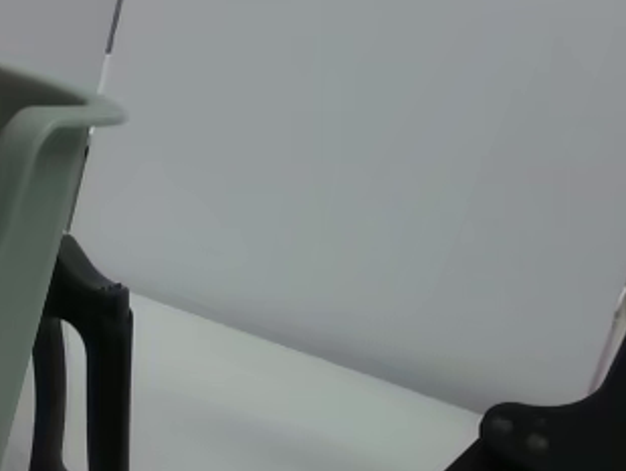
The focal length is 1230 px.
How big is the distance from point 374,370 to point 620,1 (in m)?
0.29

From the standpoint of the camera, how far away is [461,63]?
83.0 centimetres

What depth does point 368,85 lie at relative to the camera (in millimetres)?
844

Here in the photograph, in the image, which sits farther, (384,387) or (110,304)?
(384,387)

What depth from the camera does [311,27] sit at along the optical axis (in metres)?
0.85

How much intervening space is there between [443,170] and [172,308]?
0.21 metres

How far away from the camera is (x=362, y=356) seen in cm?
86.3

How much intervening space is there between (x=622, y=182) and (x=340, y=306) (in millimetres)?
203

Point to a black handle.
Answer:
[85,393]

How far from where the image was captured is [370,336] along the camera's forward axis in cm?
86.1

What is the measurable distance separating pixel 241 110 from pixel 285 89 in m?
0.04

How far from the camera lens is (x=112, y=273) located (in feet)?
2.93

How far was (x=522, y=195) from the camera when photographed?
83.2 centimetres

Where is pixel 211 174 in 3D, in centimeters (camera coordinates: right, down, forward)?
(-7.2, -4.3, 87.2)

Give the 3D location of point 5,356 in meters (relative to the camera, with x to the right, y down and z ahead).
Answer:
(-0.072, 0.028, 0.282)

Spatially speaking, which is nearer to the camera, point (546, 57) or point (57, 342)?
point (57, 342)

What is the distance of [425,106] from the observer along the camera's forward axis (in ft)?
2.75

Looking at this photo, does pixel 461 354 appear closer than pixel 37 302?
No
